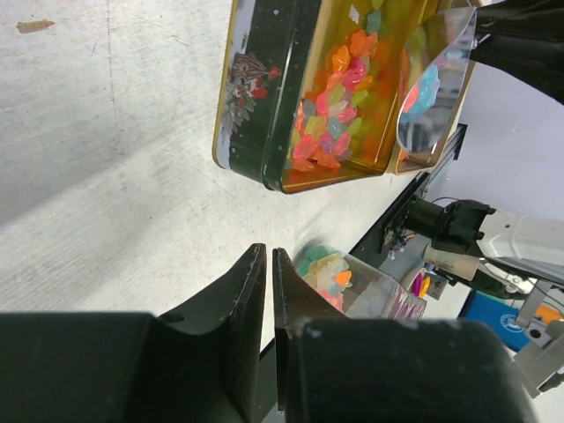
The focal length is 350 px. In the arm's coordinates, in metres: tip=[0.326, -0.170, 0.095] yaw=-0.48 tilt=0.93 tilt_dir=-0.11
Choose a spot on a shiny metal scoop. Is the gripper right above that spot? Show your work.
Shiny metal scoop: at (435, 56)
Going straight down, the gripper lands at: (154, 191)
Error right in the image ≈ 0.125 m
Error up in the image ≈ 0.065 m
Image right, in the arm's axes = (cos(yaw), sin(yaw)) = (cos(-0.48), sin(-0.48)) = (0.887, -0.462)
Image up, in the arm's axes = (-sin(yaw), cos(yaw)) = (0.462, 0.887)
Move = error right × image right + error up × image up = 0.125 × (0.887, -0.462) + 0.065 × (0.462, 0.887) = (0.141, 0.000) m
New position = tip + move = (0.326, -0.170) + (0.141, 0.000) = (0.467, -0.170) m
Length of the move = √(0.141² + 0.000²) = 0.141 m
Lined up (within 0.02 m)? 0.141 ≥ 0.02, so no
